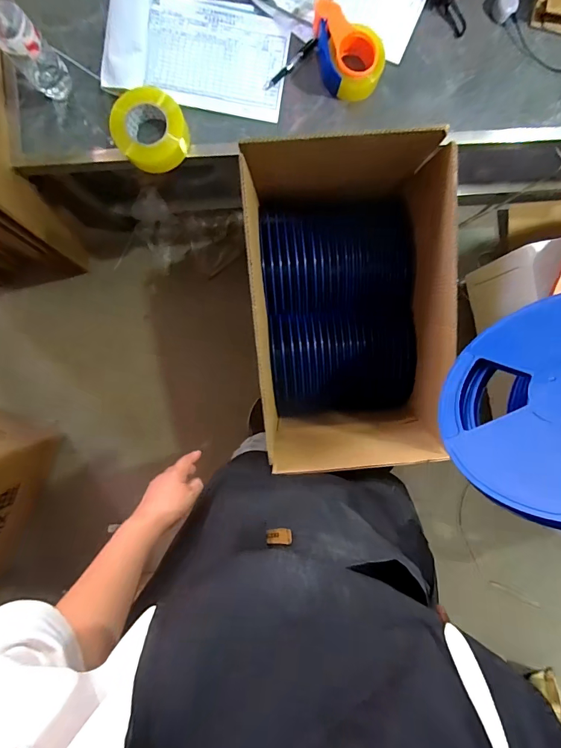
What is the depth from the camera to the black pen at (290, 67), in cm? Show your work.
Opposite edges: (316, 39), (267, 90)
Real size parallel to the image plane ≈ 14.1 cm
Apparent size = √((316 − 267)² + (90 − 39)²) = 71 px
Focal length ≈ 390 px
Distance = focal length × real size / apparent size = 390 × 14.1 / 71 = 77.5 cm
